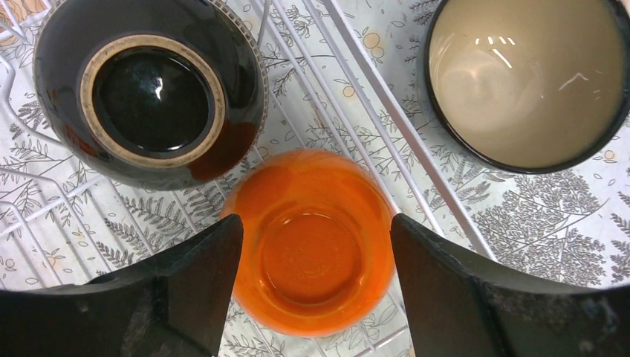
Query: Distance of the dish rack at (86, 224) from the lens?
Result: 9.1 inches
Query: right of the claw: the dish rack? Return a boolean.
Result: false
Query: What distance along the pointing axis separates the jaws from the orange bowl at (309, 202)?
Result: 0.5 inches
